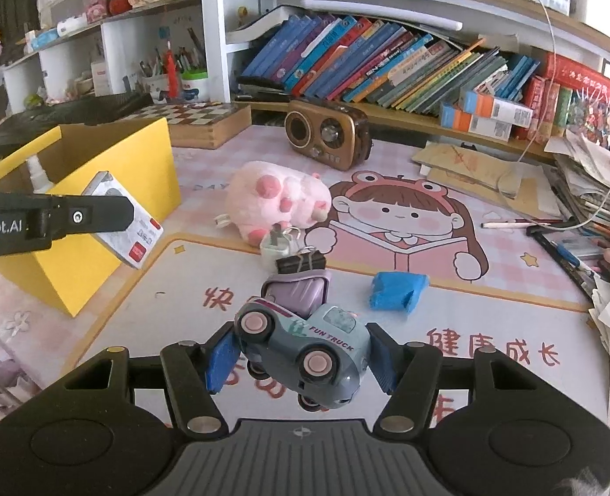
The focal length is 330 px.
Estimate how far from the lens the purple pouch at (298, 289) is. about 13.4 centimeters
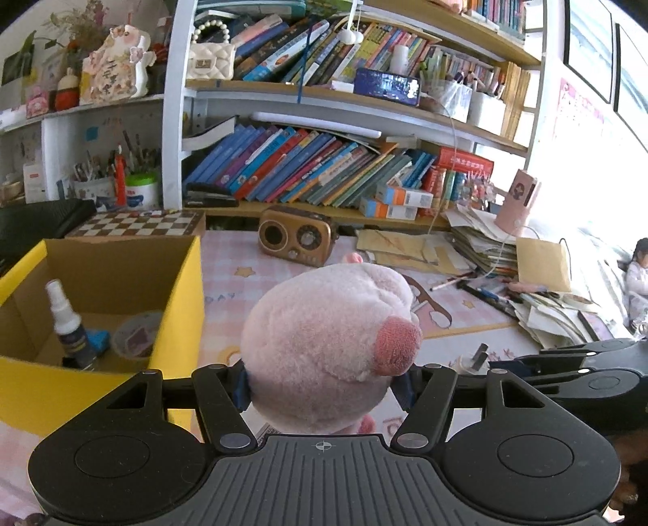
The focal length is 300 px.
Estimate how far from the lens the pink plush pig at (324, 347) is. about 10.0 centimeters
